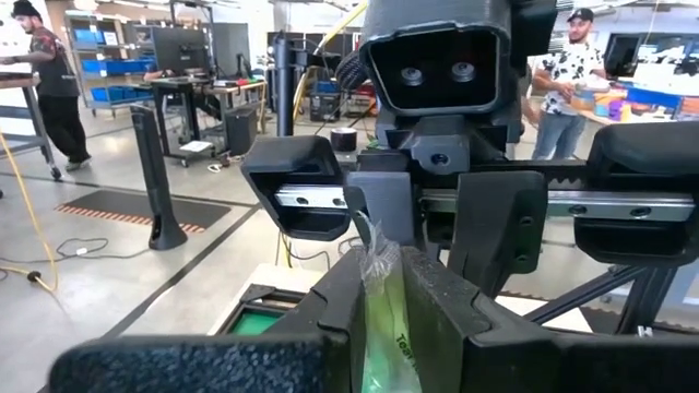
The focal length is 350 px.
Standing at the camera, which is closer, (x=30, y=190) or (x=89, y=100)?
(x=30, y=190)

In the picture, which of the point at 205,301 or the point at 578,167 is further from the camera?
the point at 205,301

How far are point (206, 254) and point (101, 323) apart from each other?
76.1cm

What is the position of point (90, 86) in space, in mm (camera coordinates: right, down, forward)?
(-3860, -1670, 5155)

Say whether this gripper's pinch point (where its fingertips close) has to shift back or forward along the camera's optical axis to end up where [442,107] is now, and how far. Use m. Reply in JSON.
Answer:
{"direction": "forward", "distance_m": 0.035}

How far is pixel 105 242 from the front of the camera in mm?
2614

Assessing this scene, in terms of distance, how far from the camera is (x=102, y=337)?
1.781 m

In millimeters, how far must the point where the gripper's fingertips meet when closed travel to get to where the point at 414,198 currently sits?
36

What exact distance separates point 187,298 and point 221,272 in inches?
11.53

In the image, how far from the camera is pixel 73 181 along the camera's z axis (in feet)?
11.804

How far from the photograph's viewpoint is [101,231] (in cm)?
274.4

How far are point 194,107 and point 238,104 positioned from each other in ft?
2.099

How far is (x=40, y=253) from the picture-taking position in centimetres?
244.2

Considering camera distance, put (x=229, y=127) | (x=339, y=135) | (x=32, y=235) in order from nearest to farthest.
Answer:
(x=339, y=135)
(x=32, y=235)
(x=229, y=127)

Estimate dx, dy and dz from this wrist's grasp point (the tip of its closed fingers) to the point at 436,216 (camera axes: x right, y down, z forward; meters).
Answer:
(0.027, -0.012, 0.049)

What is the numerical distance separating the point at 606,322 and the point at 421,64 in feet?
2.733

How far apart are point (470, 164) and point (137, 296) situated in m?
2.418

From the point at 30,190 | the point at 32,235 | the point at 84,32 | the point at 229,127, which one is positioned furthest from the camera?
the point at 84,32

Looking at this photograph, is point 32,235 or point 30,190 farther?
point 30,190

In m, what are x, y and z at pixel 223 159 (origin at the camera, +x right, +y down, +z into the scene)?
(-1.591, -0.497, 4.354)

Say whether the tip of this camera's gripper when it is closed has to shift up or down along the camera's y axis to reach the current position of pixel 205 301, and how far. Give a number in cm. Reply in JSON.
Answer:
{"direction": "down", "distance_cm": 57.4}

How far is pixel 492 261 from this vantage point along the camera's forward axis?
0.123m

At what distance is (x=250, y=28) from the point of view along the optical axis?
484.6 centimetres

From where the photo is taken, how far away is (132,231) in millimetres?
2762

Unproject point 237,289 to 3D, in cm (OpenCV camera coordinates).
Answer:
(-70.7, 55.0, 217.1)

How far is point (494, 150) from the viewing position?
0.482ft

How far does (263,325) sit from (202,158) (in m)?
4.233
